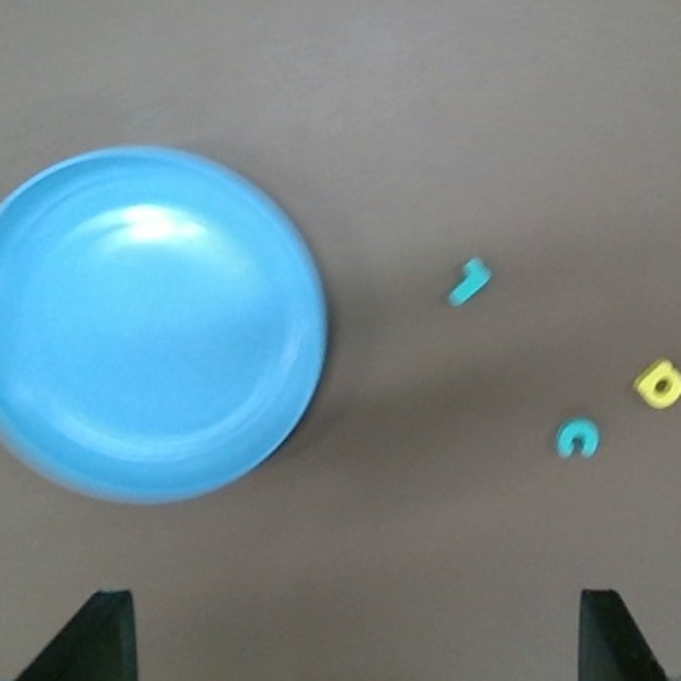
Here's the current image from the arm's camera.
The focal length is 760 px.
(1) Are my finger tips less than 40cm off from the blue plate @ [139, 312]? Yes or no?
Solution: Yes
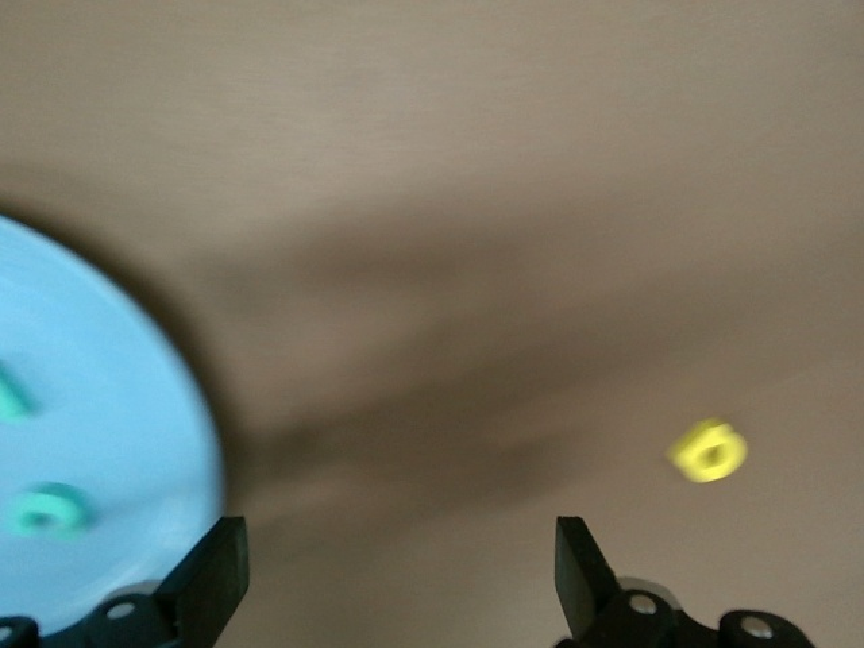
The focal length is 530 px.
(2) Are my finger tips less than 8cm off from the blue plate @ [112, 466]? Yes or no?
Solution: No
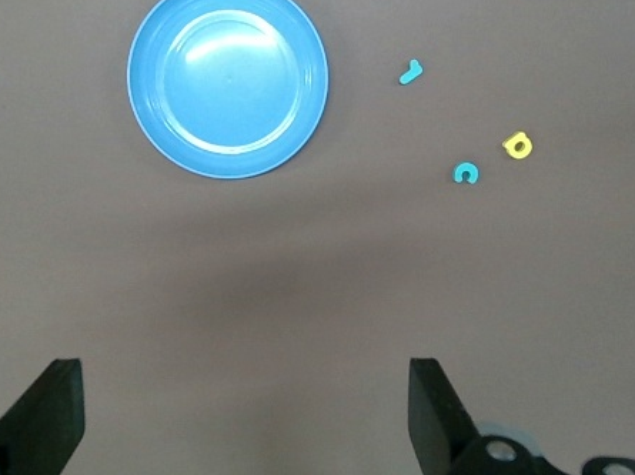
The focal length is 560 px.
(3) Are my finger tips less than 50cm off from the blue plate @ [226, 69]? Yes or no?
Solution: Yes
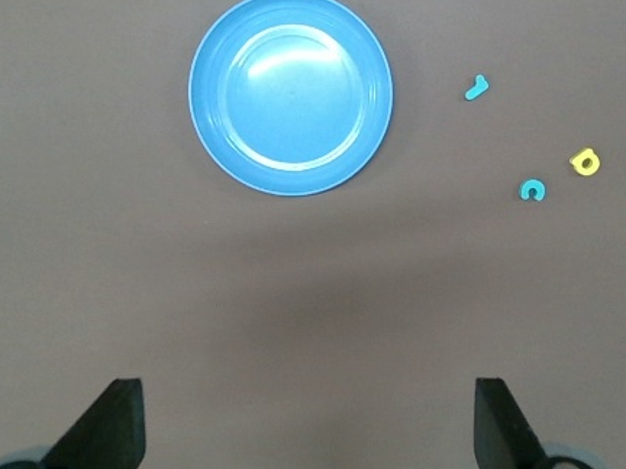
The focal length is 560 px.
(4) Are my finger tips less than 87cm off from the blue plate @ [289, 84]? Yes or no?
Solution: Yes
